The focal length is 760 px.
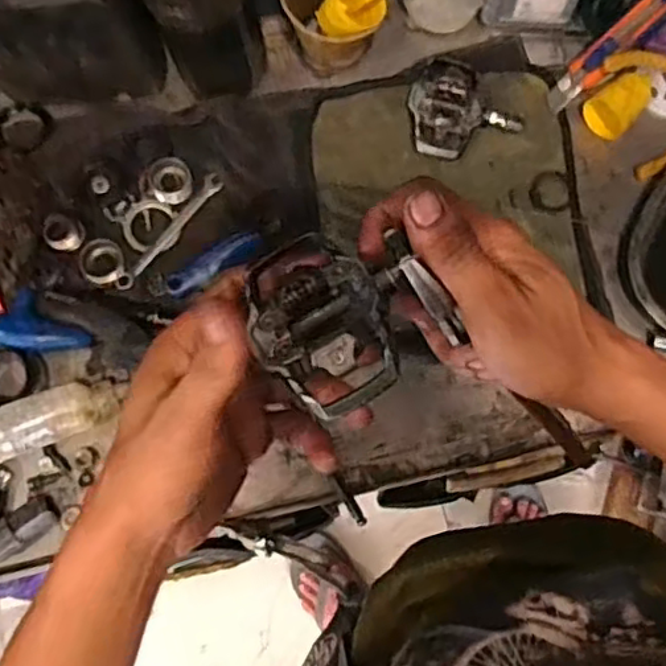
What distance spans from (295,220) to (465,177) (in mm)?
149

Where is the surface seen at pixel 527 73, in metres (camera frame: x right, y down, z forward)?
(0.169, -0.228, 0.636)

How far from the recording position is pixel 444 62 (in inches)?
24.69

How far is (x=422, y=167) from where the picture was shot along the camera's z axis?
62.9 centimetres

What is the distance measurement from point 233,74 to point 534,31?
10.46 inches

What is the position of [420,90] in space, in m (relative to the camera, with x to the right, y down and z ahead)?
(0.074, -0.204, 0.618)

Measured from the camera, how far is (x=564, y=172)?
2.042 feet

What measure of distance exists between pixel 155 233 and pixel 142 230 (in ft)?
0.035

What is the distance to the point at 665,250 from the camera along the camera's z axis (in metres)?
0.621

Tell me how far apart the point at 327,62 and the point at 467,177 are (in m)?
0.171

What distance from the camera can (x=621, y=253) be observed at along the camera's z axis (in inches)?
24.47

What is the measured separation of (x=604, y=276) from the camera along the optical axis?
0.622 metres

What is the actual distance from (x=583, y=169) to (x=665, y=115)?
0.087 m

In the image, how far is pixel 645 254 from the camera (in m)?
0.621

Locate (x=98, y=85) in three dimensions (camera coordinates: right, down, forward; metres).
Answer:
(-0.182, -0.199, 0.612)

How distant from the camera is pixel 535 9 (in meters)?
0.622

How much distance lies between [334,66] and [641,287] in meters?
0.331

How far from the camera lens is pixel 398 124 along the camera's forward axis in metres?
0.628
